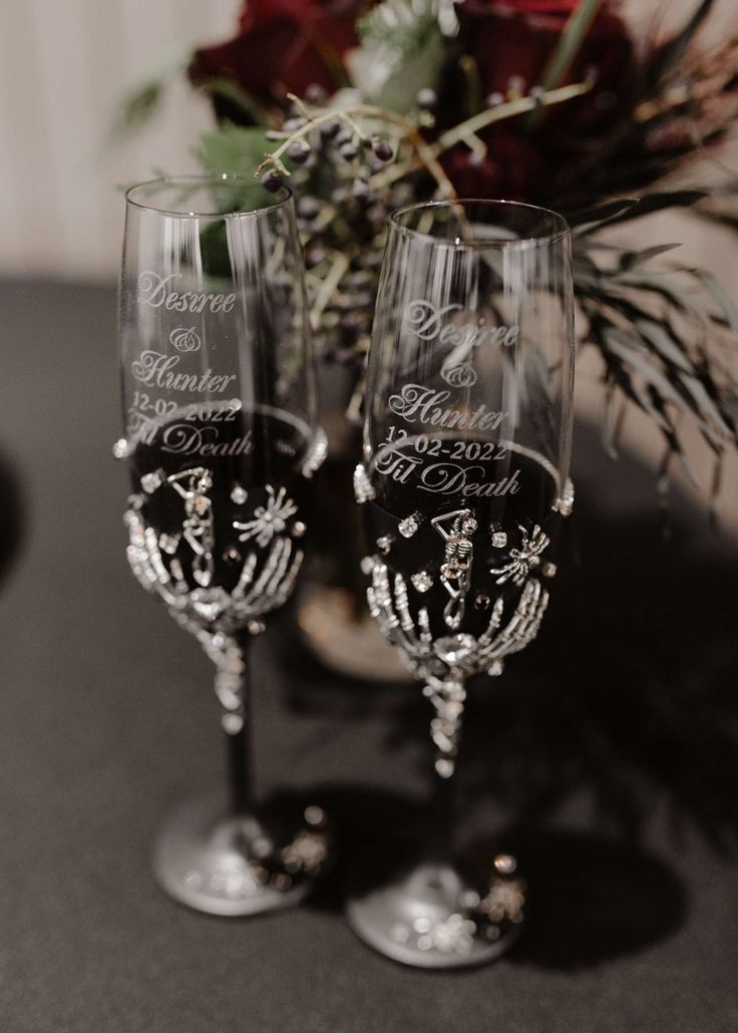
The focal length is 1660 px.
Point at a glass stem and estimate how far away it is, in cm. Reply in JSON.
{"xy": [444, 764], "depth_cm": 54.9}
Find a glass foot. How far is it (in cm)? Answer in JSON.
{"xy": [440, 915], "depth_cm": 55.9}
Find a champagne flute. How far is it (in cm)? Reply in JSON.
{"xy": [461, 515], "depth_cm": 48.1}
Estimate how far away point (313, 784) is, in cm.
60.4
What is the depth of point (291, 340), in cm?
52.5
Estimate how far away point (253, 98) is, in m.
0.623
